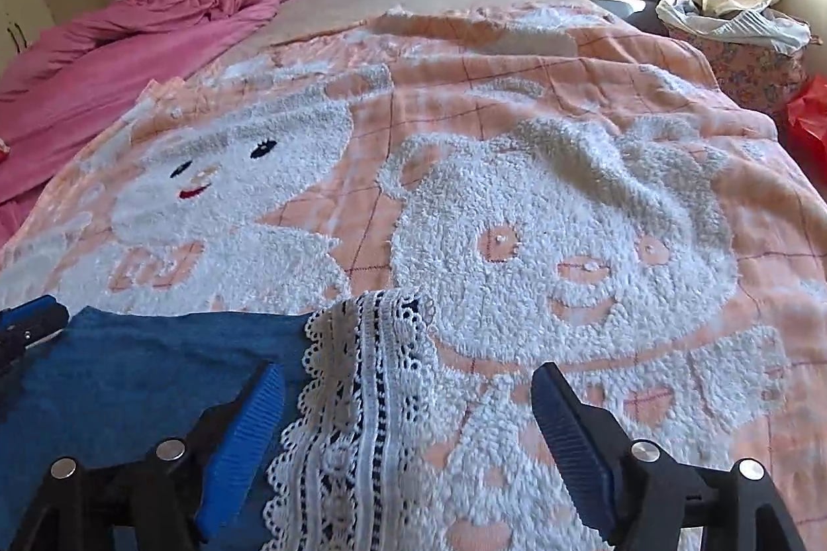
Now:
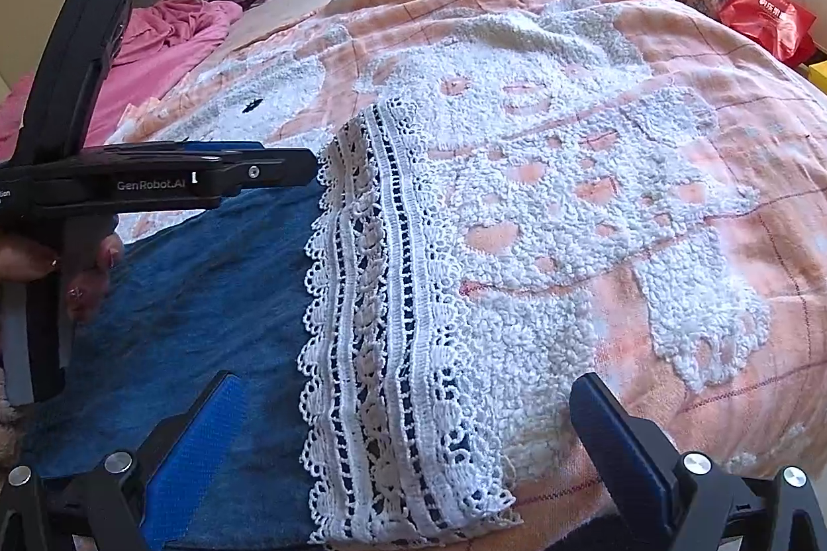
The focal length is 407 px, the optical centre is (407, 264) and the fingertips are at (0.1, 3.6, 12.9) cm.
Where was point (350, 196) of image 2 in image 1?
[328, 424]
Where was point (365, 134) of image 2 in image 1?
[358, 346]
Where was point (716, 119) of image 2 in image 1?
[786, 386]
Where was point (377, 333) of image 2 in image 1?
out of view
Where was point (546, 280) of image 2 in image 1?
out of view
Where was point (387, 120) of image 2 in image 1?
[387, 338]
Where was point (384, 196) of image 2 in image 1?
[361, 462]
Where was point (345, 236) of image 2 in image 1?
[310, 488]
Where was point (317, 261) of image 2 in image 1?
[278, 496]
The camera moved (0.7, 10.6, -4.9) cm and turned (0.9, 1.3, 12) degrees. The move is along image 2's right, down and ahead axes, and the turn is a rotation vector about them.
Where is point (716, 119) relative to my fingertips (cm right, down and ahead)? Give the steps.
Same point in image 1: (786, 386)
Lens distortion: too large to triangulate
Estimated depth ≈ 17.3 cm
Right of the camera ≈ 17.9 cm
Down from the camera ≈ -8.4 cm
Offset = (right, down, depth) - fingertips = (17.9, -8.4, 17.3) - (0.1, 3.6, 12.9) = (17.8, -12.0, 4.4) cm
If I closed now, would that point be between the fingertips? no
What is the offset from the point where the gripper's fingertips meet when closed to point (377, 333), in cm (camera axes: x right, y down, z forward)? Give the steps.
Same point in image 1: out of view, so can't triangulate
Estimated depth ≈ 13.6 cm
Right of the camera = (x - centre x) × depth / focal length = (377 - 407) × 13.6 / 407 = -1.0 cm
Down from the camera = (y - centre y) × depth / focal length = (333 - 264) × 13.6 / 407 = 2.3 cm
Offset = (right, down, depth) - fingertips = (-1.0, 2.3, 13.6) - (0.1, 3.6, 12.9) = (-1.1, -1.3, 0.7) cm
If I closed now, would that point be between the fingertips? maybe
